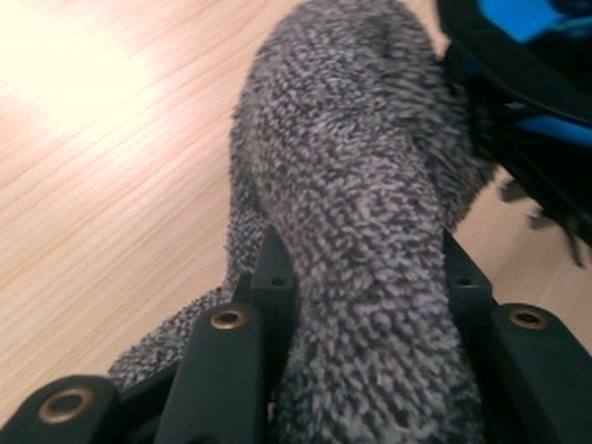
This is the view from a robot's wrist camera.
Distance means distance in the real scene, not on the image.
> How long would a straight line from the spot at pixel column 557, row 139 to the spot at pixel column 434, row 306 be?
About 0.042 m.
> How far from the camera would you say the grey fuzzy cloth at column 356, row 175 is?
About 0.074 m.
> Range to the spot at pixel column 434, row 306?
About 0.064 m.
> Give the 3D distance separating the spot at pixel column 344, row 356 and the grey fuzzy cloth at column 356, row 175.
About 0.031 m.
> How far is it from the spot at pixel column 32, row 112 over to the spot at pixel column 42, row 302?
About 0.118 m.
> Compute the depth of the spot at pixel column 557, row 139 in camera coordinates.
About 0.077 m.
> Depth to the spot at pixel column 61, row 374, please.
About 0.155 m.
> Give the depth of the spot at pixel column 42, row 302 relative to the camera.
About 0.171 m.
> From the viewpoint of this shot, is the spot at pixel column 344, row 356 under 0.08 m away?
Yes.
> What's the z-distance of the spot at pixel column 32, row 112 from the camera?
About 0.233 m.
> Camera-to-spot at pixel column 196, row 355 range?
About 0.064 m.
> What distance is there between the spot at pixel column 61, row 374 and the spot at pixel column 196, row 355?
About 0.119 m.
